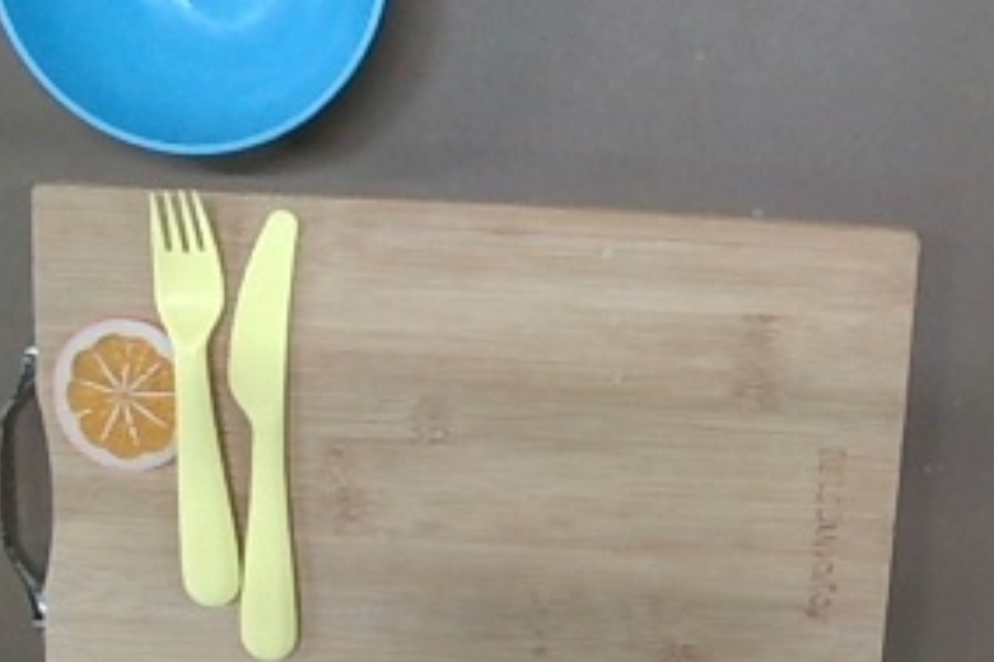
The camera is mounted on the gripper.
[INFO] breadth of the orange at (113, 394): 4.6 centimeters
